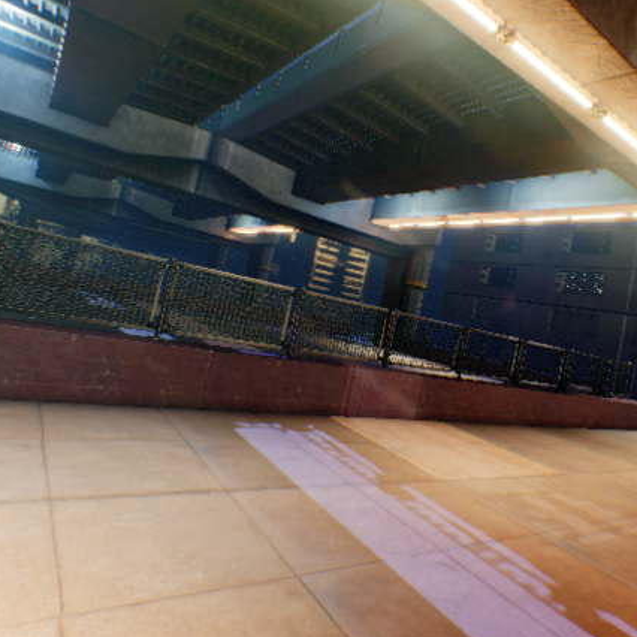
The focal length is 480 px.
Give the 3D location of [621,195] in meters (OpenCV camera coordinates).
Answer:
(10.82, -4.42, 15.61)

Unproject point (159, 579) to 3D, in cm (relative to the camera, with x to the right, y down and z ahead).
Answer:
(-101, 170, 344)

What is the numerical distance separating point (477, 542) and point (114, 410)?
16.3 feet

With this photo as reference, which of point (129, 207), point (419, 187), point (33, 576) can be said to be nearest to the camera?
point (33, 576)

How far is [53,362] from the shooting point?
269 inches

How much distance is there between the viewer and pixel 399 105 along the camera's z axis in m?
16.1

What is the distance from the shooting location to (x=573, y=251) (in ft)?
111

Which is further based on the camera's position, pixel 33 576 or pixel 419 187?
pixel 419 187

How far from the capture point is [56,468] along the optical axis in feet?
16.0

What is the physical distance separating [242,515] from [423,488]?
2.54 meters

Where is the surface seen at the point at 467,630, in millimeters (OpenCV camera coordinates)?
(1048, 2136, 3367)

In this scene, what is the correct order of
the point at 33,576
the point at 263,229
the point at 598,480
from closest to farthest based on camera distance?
the point at 33,576 → the point at 598,480 → the point at 263,229

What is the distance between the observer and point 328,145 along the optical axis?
2093 centimetres

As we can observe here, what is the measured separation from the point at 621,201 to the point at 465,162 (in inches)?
233

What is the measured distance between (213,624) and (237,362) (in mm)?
5174

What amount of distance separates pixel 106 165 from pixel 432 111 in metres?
15.7

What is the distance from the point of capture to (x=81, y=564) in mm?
3479

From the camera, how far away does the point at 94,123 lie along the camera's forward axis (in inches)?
846

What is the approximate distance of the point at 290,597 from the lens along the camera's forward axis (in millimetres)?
3451

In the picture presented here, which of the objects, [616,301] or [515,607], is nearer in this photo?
[515,607]

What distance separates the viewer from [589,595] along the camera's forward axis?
4075mm

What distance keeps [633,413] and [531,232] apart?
2466cm

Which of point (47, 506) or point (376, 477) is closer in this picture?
point (47, 506)
